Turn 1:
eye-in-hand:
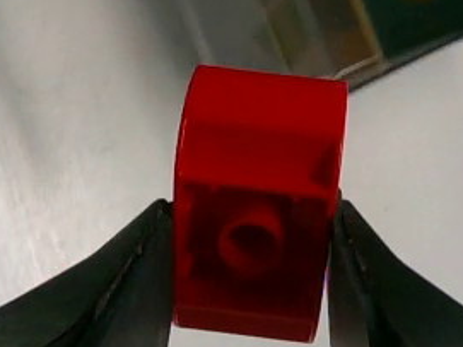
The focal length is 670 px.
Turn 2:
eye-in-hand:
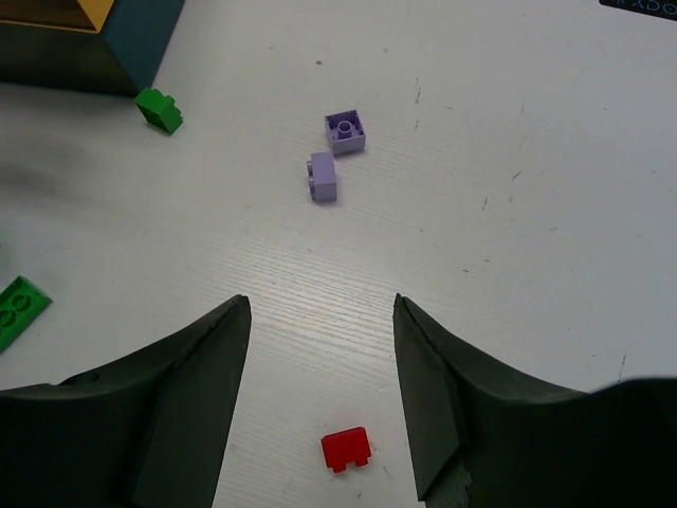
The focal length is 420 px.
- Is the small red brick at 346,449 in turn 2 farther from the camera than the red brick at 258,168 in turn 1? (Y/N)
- Y
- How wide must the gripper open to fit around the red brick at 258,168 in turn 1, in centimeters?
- 3.1 cm
